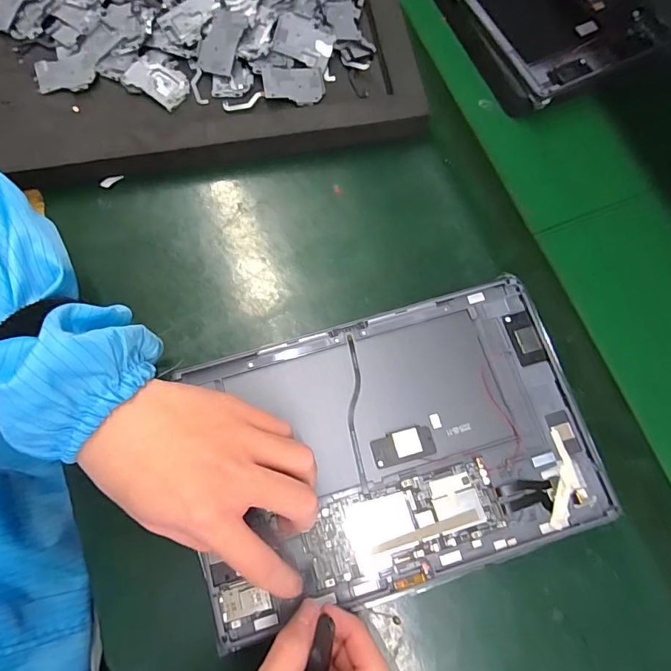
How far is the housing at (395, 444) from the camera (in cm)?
28.8
